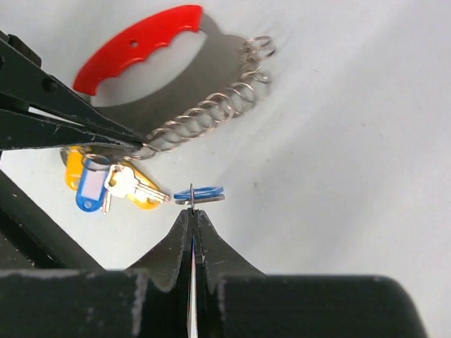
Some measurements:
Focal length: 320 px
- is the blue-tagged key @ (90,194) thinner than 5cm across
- yep
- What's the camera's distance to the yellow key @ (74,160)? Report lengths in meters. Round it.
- 0.26m
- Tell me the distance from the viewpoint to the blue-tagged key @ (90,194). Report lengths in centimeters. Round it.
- 26cm
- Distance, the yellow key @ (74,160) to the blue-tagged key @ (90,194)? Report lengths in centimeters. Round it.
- 3cm
